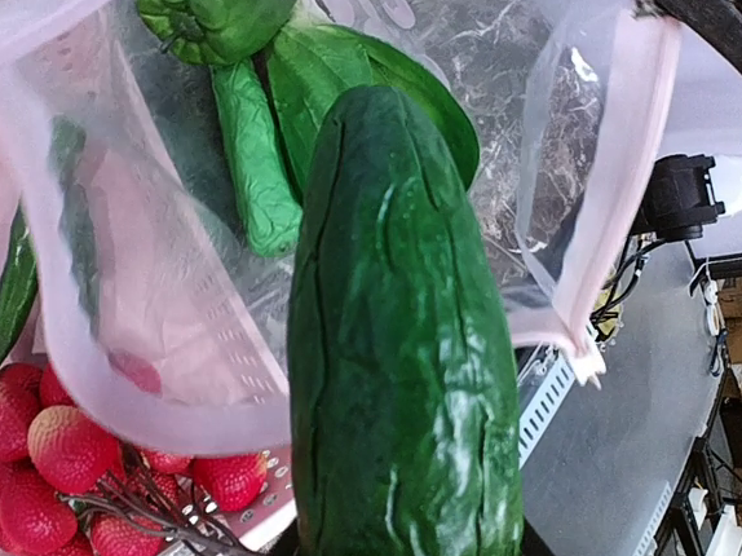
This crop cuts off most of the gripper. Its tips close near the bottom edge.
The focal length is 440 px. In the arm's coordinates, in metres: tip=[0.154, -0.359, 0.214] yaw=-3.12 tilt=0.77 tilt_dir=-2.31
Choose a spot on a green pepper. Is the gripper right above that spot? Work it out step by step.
Green pepper: pixel (211, 22)
Spot straight below the gripper: (407, 530)
Offset right in the image ≈ -0.042 m
Offset up in the image ≈ 0.194 m
Image right, in the arm's axes = (cos(yaw), sin(yaw)) = (cos(-3.12), sin(-3.12)) = (-1.000, -0.022)
Image up, in the arm's axes = (-sin(yaw), cos(yaw)) = (0.022, -1.000)
Move = offset right * image right + offset up * image up = -0.042 * (-1.000, -0.022) + 0.194 * (0.022, -1.000) = (0.046, -0.193) m
Goal = tip + move = (0.154, -0.359) + (0.046, -0.193) = (0.200, -0.552) m
Length of the move = sqrt(0.046^2 + (-0.193)^2) = 0.198 m
Lined up (within 0.02 m)? 0.198 >= 0.02, so no
